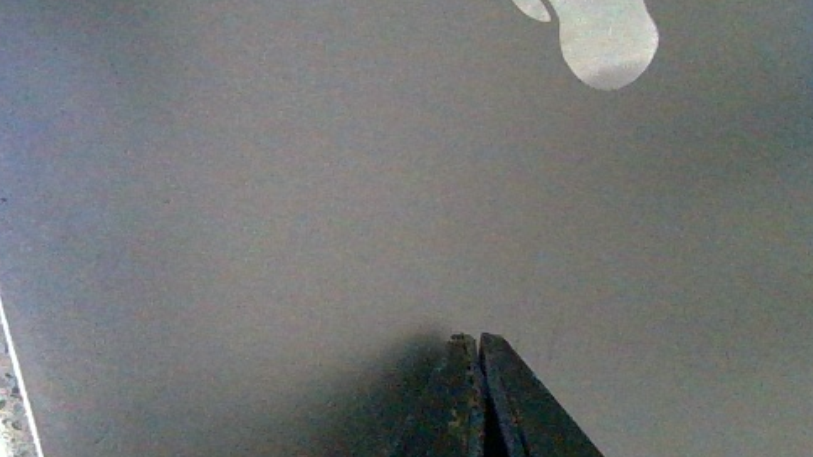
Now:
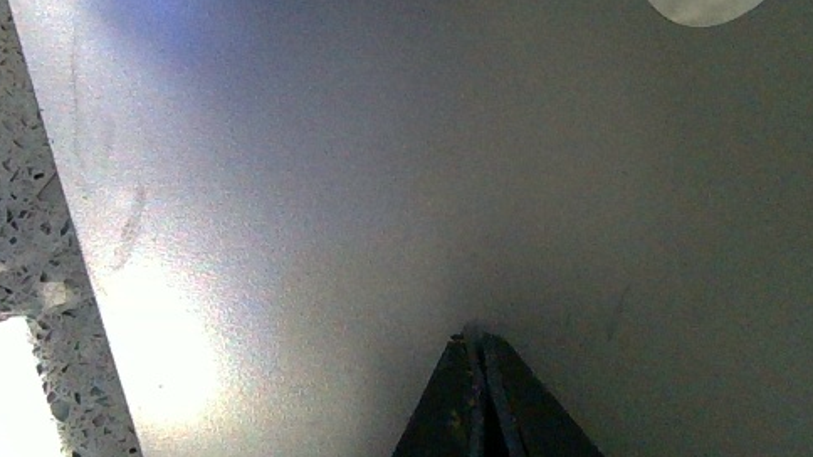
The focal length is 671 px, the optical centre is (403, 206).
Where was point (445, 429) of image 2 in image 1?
on the gripper
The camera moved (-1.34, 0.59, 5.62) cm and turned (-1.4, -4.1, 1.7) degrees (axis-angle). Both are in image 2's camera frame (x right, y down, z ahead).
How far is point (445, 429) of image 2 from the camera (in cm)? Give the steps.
Match in image 1: it moves with the camera, so can't triangulate
Depth by eye: about 7.6 cm
